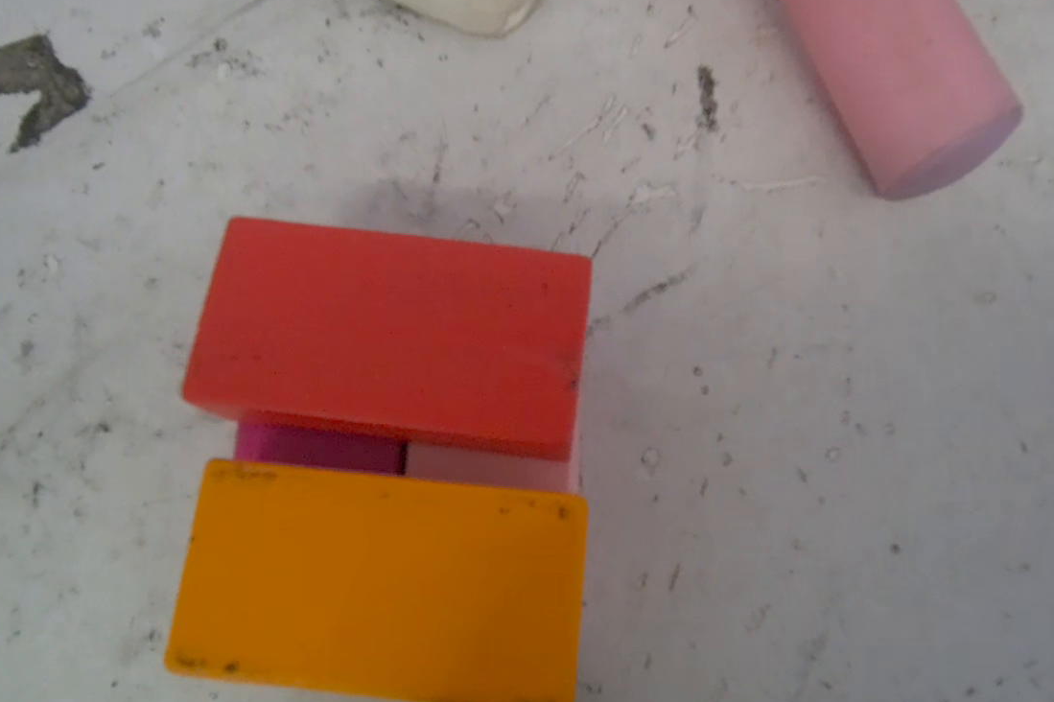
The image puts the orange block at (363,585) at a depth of 0.094 meters.
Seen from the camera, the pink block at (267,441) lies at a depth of 0.111 meters.
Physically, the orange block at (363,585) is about 0.058 meters in length.
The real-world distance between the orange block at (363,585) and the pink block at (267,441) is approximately 0.033 meters.
